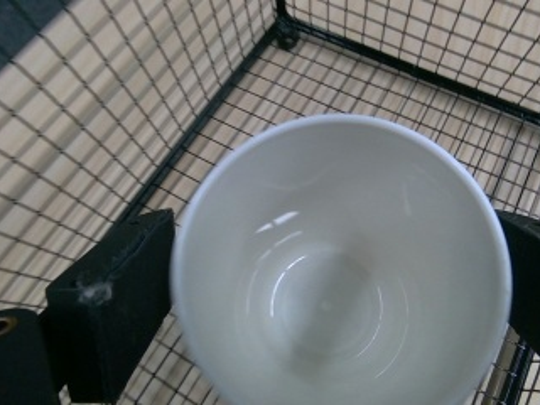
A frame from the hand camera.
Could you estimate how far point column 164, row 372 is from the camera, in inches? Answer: 7.0in.
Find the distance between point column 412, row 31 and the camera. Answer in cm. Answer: 24.2cm.
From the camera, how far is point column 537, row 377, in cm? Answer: 15.7cm.
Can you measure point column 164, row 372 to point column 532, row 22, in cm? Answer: 31.0cm.
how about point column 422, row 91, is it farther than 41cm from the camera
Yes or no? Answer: No.
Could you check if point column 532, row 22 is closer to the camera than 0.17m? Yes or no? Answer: No.
